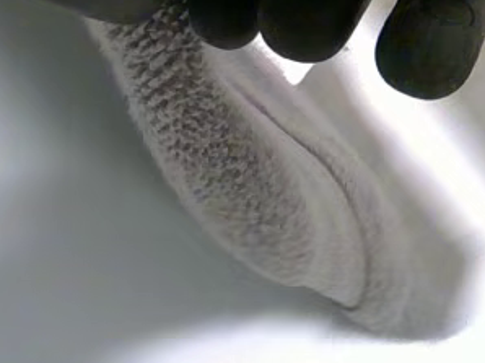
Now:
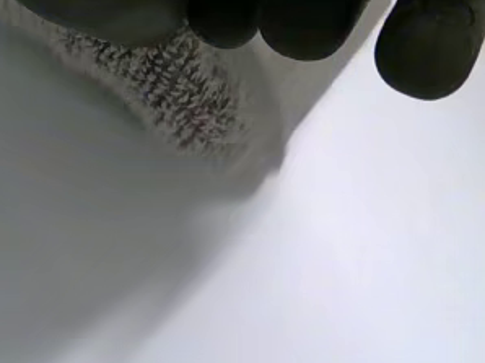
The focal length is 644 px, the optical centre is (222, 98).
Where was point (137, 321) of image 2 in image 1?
out of view
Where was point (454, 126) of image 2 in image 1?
out of view
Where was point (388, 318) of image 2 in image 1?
out of view
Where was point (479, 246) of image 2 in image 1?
out of view
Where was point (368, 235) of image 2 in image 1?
out of view
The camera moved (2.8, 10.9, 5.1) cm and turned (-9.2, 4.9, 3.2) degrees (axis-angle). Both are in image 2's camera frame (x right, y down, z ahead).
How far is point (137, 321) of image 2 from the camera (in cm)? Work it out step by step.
Match in image 1: out of view, so can't triangulate
Depth by eye ~ 16.9 cm
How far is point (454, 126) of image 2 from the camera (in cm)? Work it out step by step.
Match in image 1: out of view, so can't triangulate
Depth by eye ~ 41.2 cm
